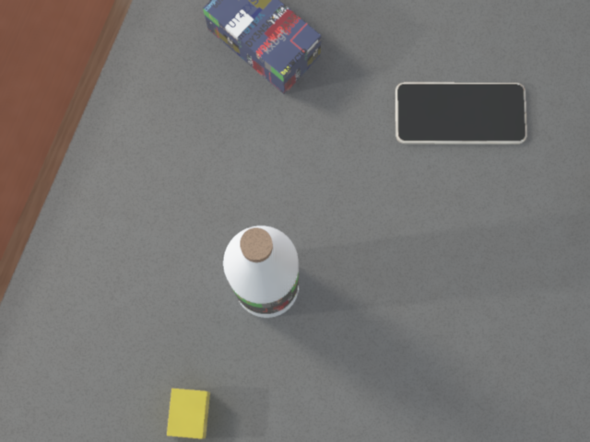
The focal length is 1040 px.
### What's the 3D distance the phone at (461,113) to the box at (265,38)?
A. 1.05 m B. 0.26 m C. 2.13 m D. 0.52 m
B

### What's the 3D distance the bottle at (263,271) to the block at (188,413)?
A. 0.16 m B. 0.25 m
B

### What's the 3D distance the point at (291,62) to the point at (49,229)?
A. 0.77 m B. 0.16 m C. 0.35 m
C

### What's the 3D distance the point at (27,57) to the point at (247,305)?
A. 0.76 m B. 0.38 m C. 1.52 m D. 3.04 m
A

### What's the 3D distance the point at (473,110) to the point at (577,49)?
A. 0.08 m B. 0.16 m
B

